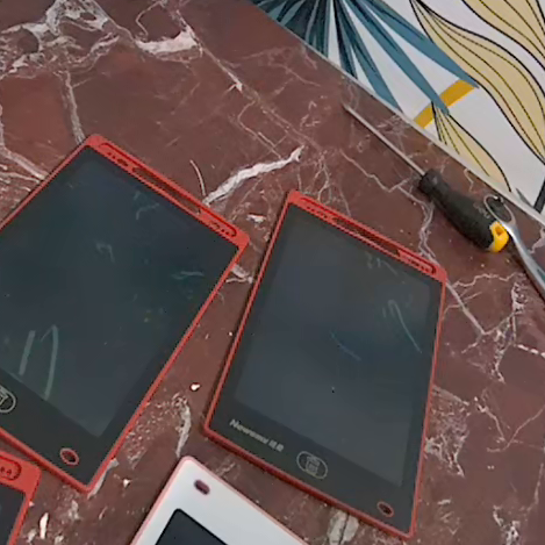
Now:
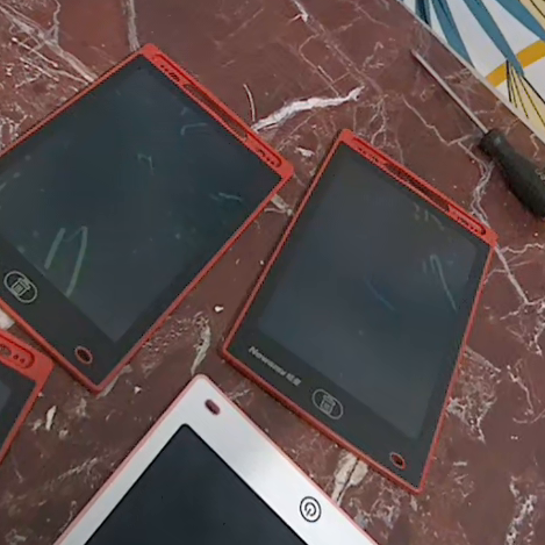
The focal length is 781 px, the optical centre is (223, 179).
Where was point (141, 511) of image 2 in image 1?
out of view
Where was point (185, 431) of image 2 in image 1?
[179, 516]
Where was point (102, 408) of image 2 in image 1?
[94, 507]
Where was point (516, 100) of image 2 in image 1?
[446, 138]
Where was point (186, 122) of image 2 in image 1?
[139, 206]
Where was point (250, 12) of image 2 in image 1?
[187, 88]
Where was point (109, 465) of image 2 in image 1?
out of view
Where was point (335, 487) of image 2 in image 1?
out of view
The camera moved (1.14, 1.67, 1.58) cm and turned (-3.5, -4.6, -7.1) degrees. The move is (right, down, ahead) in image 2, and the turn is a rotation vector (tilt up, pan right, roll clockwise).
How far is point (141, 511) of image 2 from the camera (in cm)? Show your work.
In image 1: out of view, so can't triangulate
Estimated depth ≈ 40.6 cm
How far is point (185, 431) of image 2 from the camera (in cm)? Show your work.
In image 1: (179, 516)
Lens distortion: small, but non-square pixels can throw off triangulation
Estimated depth ≈ 43.7 cm
